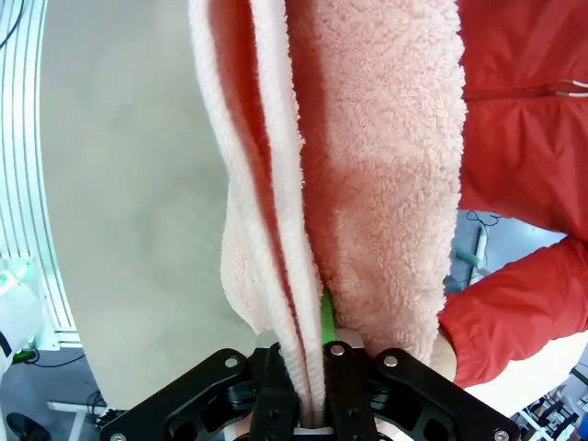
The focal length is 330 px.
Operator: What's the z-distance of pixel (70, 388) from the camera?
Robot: About 59.0 in.
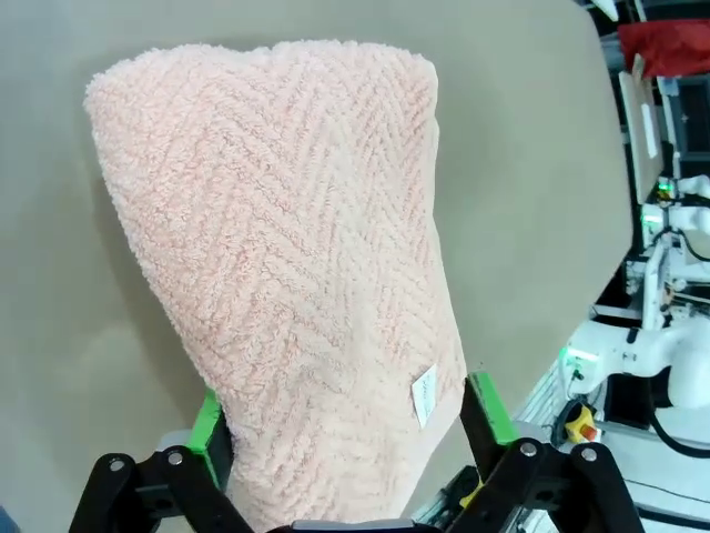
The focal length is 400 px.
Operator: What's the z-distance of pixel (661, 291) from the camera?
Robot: About 74.2 in.
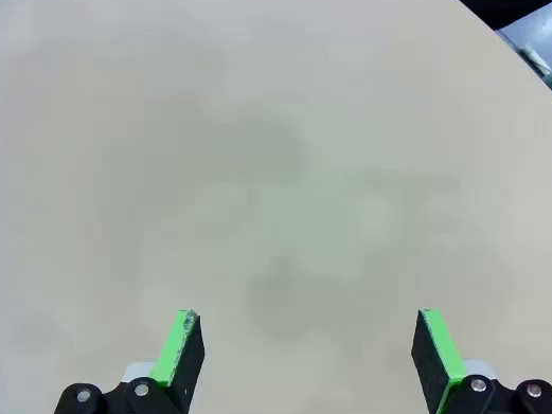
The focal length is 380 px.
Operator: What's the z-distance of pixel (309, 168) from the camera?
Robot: About 10.7 in.
